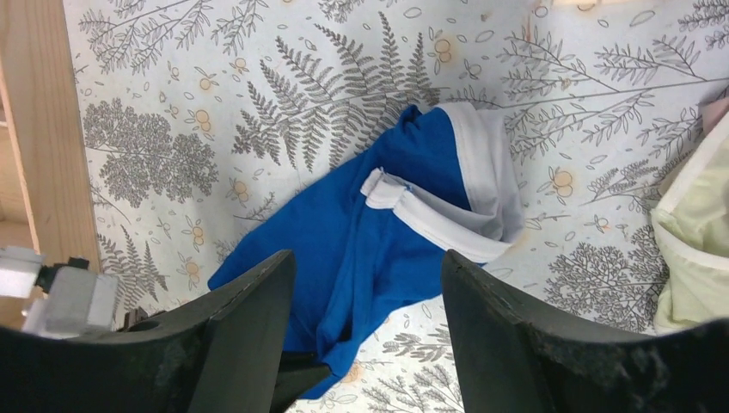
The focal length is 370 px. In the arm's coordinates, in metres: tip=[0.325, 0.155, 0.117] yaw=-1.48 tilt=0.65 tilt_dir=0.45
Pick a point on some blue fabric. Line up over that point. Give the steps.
Blue fabric: pixel (368, 264)
Where the gripper would land: (403, 205)
Offset right in the image: about -0.026 m
Offset up in the image: about -0.047 m
Image right, in the arm's axes = (cos(yaw), sin(yaw)) = (cos(-1.48), sin(-1.48)) = (0.091, -0.996)
Image up, in the arm's axes = (-sin(yaw), cos(yaw)) = (0.996, 0.091)
Move = offset right * image right + offset up * image up = -0.026 * (0.091, -0.996) + (-0.047) * (0.996, 0.091) = (-0.049, 0.022) m
New position = tip + move = (0.325, 0.155) + (-0.049, 0.022) = (0.276, 0.177) m
Distance to move = sqrt((-0.049)^2 + 0.022^2) = 0.054 m
Lined up before the move (within 0.02 m)? 0.054 >= 0.02, so no
